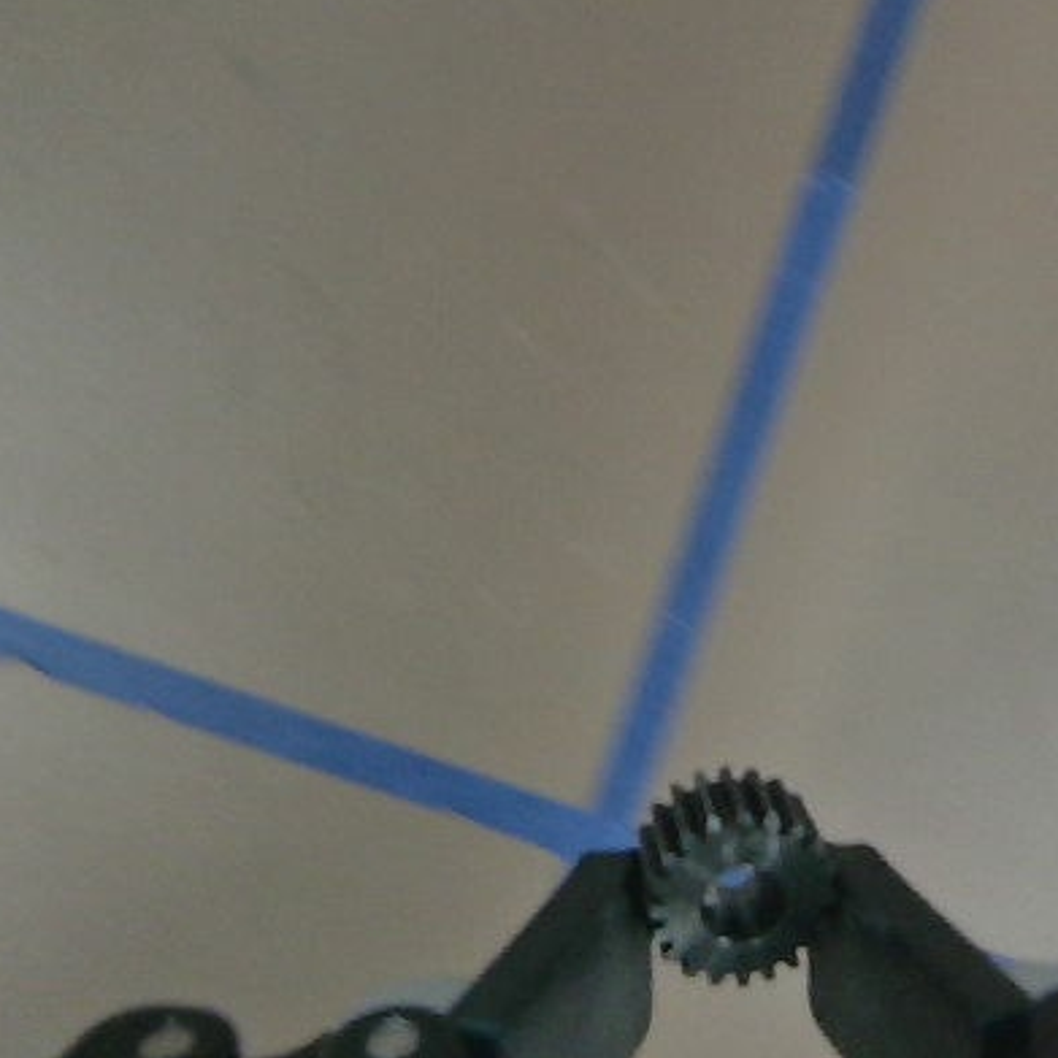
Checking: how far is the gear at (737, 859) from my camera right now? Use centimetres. It's about 13.0 centimetres away.
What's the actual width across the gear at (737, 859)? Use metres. I'd estimate 0.019 metres.
